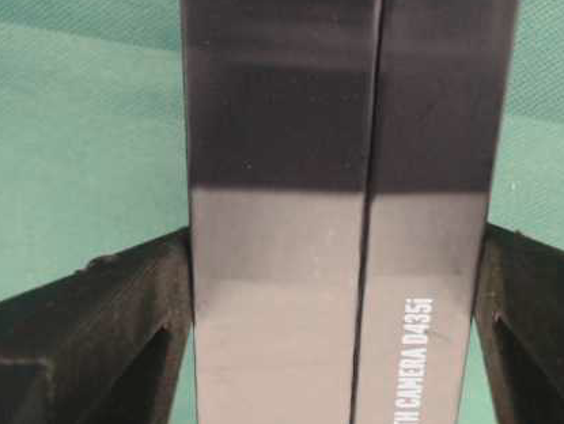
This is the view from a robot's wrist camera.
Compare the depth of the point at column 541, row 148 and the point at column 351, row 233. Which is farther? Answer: the point at column 541, row 148
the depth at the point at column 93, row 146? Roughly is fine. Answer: approximately 26 cm
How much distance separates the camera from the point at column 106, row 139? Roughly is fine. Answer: approximately 26 cm
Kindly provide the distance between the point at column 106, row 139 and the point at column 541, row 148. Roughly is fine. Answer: approximately 13 cm
